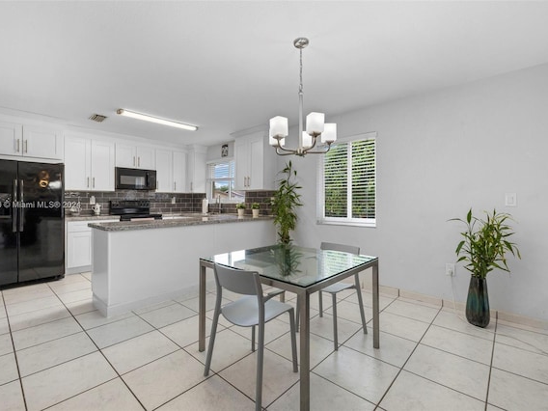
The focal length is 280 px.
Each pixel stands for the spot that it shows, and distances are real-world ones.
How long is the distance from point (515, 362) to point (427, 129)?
7.37 ft

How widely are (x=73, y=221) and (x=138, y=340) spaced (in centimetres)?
288

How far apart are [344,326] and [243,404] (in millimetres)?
1299

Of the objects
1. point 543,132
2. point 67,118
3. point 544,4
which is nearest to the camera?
point 544,4

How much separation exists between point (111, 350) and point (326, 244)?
80.8 inches

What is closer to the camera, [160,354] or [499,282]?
[160,354]

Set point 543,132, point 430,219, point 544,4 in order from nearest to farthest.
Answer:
point 544,4
point 543,132
point 430,219

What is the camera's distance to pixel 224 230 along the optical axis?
12.4ft

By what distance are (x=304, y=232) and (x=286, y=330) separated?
1922mm

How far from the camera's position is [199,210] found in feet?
20.8

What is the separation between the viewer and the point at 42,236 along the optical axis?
376 centimetres

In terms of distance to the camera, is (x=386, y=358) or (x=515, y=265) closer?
(x=386, y=358)

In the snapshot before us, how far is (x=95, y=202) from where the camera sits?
4.95 meters

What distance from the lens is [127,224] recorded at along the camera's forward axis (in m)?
2.89

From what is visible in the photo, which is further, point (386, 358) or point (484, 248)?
point (484, 248)

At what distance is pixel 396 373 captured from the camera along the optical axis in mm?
1875

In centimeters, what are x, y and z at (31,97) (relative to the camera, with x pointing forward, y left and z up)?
(314, 282, 125)

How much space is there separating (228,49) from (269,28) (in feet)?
1.40

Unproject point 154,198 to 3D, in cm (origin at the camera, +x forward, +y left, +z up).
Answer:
(578, 252, 15)

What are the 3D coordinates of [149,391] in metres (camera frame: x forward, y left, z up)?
(1.66, 0.76, -1.13)

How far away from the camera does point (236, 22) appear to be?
1892 millimetres

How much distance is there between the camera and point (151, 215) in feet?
17.6

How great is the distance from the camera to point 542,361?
2051 millimetres
